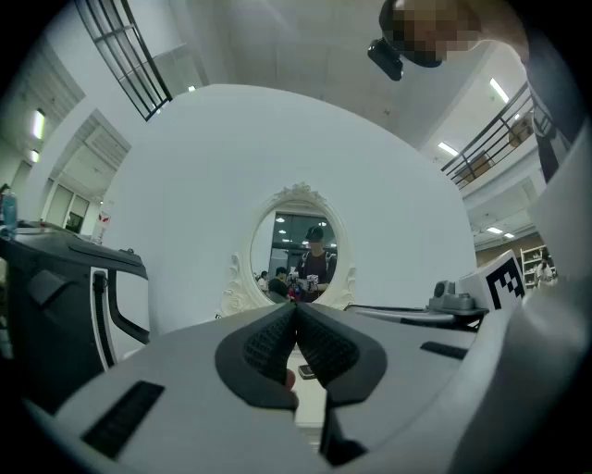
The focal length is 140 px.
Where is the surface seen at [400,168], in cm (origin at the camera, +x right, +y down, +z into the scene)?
(87.9, -56.6, 94.0)

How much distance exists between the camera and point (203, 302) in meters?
0.634

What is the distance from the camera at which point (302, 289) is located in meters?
0.692

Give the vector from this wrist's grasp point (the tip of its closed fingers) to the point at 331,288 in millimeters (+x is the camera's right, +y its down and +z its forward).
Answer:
(172, 210, 554)

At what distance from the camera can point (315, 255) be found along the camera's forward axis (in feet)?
2.447

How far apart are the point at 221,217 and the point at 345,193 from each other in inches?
29.28

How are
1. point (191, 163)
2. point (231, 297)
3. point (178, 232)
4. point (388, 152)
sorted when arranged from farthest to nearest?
point (388, 152) > point (191, 163) > point (178, 232) > point (231, 297)

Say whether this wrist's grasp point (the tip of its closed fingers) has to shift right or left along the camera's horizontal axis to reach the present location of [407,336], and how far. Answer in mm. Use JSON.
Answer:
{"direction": "right", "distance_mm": 43}

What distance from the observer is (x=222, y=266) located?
686 millimetres

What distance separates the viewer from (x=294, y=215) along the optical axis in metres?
0.797

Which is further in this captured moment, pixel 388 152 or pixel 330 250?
pixel 388 152

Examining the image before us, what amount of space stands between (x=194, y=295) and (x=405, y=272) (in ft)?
4.003

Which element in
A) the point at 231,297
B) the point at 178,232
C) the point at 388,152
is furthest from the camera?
the point at 388,152

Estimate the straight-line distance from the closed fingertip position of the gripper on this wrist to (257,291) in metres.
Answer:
0.593

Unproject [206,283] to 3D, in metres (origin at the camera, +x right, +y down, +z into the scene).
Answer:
(-0.477, 0.258, 0.660)

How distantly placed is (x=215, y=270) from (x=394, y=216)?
3.663 ft

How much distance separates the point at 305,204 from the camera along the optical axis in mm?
809

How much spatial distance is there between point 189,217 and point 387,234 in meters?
1.216

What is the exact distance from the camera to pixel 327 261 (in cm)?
73.4

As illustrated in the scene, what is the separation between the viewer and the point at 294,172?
823 mm

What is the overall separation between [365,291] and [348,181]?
0.657 meters

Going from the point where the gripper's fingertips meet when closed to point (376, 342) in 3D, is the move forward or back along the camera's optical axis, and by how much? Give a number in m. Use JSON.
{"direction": "back", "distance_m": 0.063}

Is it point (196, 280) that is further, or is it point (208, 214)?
point (208, 214)

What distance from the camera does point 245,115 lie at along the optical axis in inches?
40.35

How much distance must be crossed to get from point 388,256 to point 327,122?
46.36 inches

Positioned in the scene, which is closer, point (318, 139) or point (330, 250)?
point (330, 250)

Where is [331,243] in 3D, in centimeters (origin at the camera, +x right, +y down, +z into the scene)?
(20.0, 4.5, 75.9)
